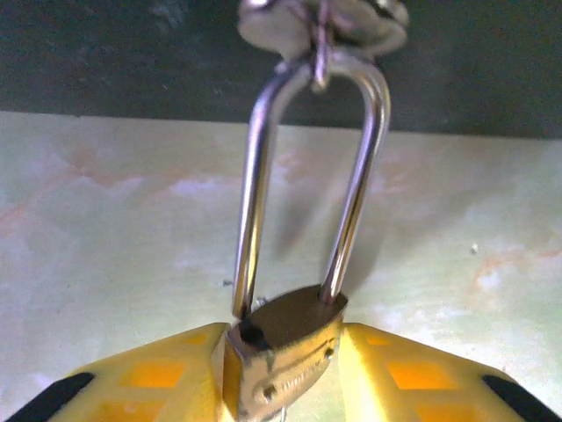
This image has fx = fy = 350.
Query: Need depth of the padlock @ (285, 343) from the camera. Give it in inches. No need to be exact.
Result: Approx. 3 in
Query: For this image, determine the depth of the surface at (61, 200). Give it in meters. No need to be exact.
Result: Approx. 0.11 m
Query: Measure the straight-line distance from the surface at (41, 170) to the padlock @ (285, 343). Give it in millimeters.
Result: Approx. 93 mm
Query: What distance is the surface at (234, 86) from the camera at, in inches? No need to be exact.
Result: Approx. 3 in
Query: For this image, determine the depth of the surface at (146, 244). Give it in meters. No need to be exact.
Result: Approx. 0.10 m
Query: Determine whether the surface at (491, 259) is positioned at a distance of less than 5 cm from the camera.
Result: Nope
